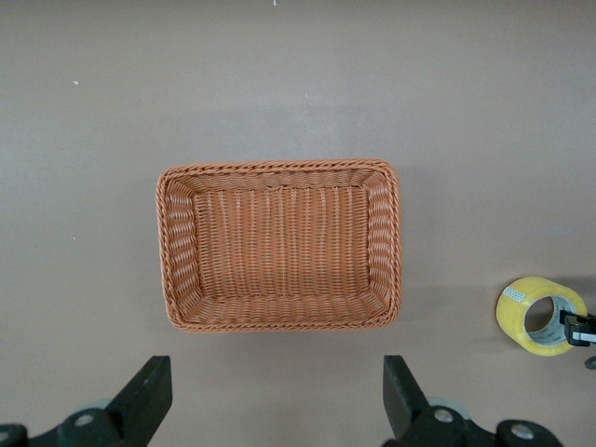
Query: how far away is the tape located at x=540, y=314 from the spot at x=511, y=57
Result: 40.6 cm
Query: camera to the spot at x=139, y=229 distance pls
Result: 57.4 cm
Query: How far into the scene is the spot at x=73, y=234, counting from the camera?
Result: 57.6 cm
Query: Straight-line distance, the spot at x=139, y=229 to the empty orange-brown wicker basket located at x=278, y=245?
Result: 22.5 cm
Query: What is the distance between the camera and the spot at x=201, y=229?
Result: 56.9 cm
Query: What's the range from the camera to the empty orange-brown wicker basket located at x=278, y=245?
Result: 57.0 cm
